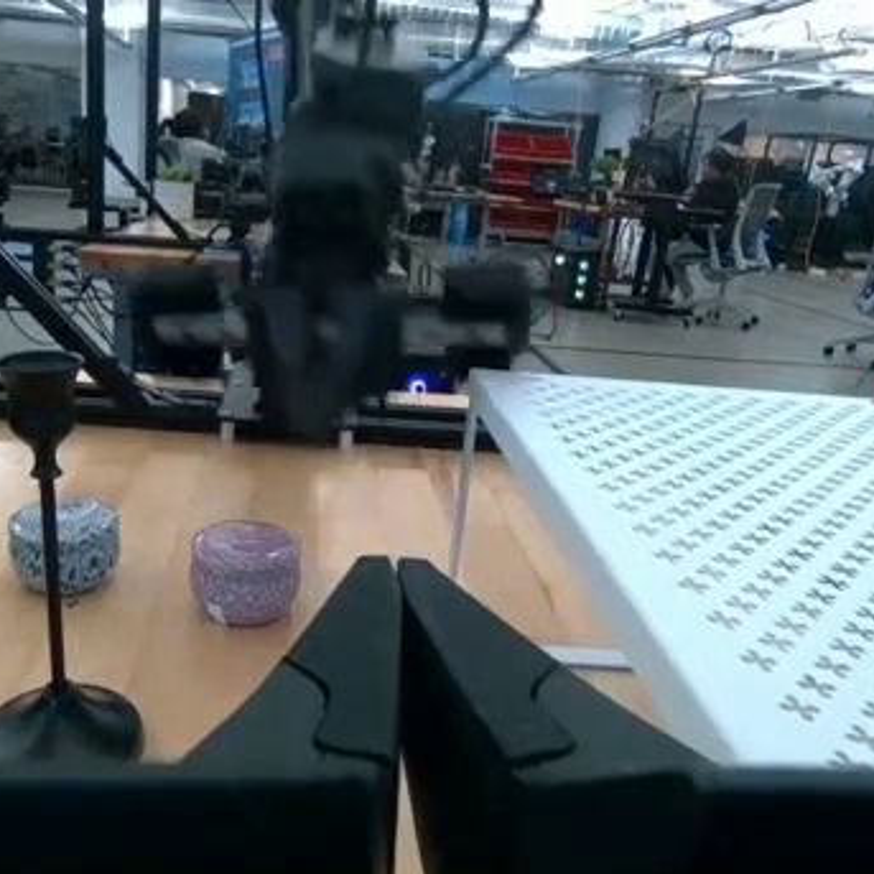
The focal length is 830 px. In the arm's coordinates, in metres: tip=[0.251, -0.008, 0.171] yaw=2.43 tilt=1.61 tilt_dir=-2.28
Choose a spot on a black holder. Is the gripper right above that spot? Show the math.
Black holder: pixel (67, 722)
Going straight down, the gripper lands: below the picture
Offset right in the picture ≈ -0.107 m
Offset up in the picture ≈ 0.193 m
Picture right, in the arm's axes = (cos(yaw), sin(yaw)) = (cos(2.43), sin(2.43)) = (-0.757, 0.653)
Picture up, in the arm's axes = (-sin(yaw), cos(yaw)) = (-0.653, -0.757)
Move = offset right × picture right + offset up × picture up = -0.107 × (-0.757, 0.653) + 0.193 × (-0.653, -0.757) = (-0.045, -0.216) m
Goal = tip + move = (0.251, -0.008) + (-0.045, -0.216) = (0.206, -0.224) m
Distance to move = √((-0.045)² + (-0.216)²) = 0.221 m
Lined up (within 0.02 m)? 0.221 ≥ 0.02, so no
